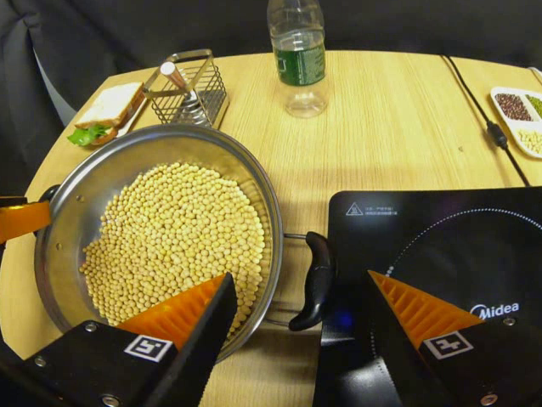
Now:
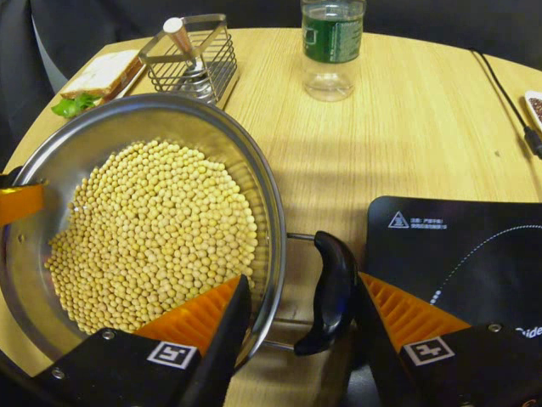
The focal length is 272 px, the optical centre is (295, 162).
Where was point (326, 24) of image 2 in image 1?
[291, 53]
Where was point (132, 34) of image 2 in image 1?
[131, 65]
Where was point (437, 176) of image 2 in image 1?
[402, 173]
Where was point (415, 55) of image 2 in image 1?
[385, 67]
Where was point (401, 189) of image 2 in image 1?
[367, 187]
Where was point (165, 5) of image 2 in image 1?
[158, 38]
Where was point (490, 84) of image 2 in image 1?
[457, 85]
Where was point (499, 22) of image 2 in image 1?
[467, 23]
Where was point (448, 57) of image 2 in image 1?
[416, 64]
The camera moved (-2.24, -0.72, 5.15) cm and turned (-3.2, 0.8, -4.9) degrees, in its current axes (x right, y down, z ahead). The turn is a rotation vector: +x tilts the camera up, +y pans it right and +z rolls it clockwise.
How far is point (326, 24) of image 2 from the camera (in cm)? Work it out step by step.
In image 1: (291, 53)
Lens distortion: too large to triangulate
Depth by eye ≈ 21.2 cm
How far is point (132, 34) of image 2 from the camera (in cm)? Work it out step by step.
In image 1: (131, 65)
Lens distortion: too large to triangulate
Depth by eye ≈ 56.1 cm
